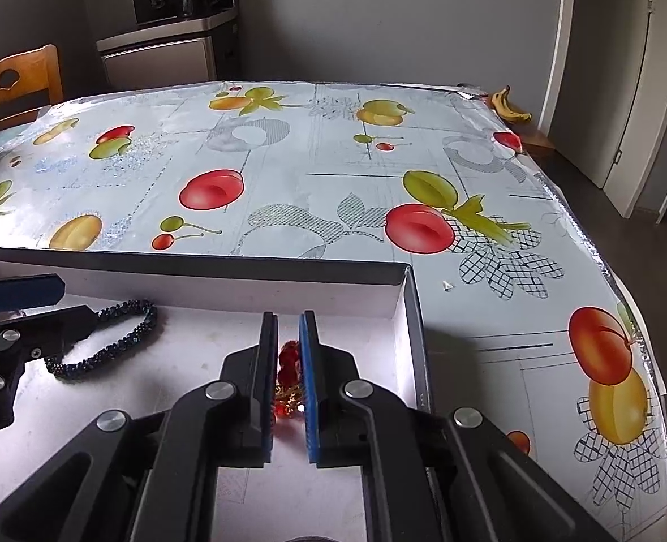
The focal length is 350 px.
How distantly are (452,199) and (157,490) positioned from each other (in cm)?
26.9

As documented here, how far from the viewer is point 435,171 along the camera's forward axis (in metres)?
0.294

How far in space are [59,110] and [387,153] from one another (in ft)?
1.916

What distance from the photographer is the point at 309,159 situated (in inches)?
11.81

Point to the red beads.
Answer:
(288,360)

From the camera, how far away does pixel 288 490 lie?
122 mm

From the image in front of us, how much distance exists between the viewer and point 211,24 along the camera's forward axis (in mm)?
771

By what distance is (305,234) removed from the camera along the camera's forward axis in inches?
9.10

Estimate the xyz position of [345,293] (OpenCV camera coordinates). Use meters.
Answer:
(0.006, 0.011, 0.170)

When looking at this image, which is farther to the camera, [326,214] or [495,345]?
[326,214]

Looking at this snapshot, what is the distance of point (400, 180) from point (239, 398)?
9.48 inches

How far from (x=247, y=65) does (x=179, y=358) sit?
1.283m

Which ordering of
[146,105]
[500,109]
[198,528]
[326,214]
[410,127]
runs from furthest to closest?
1. [500,109]
2. [146,105]
3. [410,127]
4. [326,214]
5. [198,528]

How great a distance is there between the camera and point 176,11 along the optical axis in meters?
0.874

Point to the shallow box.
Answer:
(408, 315)

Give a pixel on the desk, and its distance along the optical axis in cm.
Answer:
(289,185), 27.0 cm

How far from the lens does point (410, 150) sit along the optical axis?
1.044ft

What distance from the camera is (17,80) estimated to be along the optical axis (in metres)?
0.451

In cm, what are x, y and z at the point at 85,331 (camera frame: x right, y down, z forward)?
(-12.2, 3.4, 14.0)

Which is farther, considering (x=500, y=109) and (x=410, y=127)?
(x=500, y=109)
